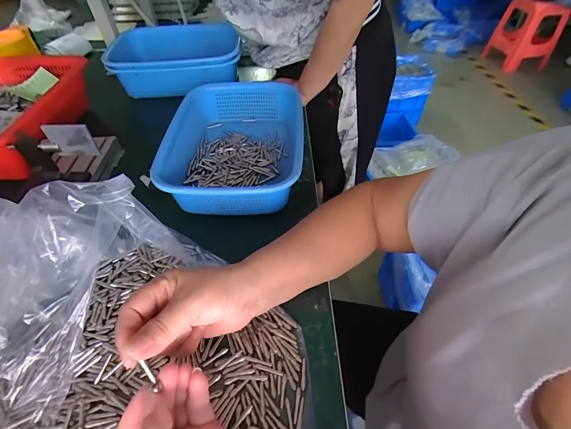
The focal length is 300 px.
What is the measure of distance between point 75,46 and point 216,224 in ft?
2.56

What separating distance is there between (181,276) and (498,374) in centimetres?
24.7

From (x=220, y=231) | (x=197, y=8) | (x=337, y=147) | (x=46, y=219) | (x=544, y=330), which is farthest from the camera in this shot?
(x=197, y=8)

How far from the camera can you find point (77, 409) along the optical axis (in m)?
0.29

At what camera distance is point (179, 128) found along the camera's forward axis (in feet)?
1.74

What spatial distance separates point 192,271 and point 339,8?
437 millimetres

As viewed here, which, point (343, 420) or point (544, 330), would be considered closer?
point (544, 330)

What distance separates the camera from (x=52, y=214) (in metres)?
0.32

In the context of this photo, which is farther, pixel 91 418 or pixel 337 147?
pixel 337 147

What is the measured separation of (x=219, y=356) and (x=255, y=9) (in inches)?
22.06

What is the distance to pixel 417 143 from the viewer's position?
1418 millimetres

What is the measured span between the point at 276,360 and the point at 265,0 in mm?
545

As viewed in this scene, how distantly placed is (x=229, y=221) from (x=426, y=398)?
31.9 centimetres

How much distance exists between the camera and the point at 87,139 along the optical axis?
43.9 centimetres

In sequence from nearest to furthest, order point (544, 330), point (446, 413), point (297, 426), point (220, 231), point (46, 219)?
point (544, 330), point (446, 413), point (297, 426), point (46, 219), point (220, 231)

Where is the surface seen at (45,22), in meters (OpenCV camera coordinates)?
(-0.781, -0.626, 0.992)

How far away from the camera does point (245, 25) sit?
22.75 inches

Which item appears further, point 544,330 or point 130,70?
point 130,70

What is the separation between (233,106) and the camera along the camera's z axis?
60.1 cm

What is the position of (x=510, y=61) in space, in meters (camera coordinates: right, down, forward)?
(1.564, -1.064, 2.118)

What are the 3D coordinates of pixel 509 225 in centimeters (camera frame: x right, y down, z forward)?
(17.2, 0.8, 23.4)

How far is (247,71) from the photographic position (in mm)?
806

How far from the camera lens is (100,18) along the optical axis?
27.99 inches
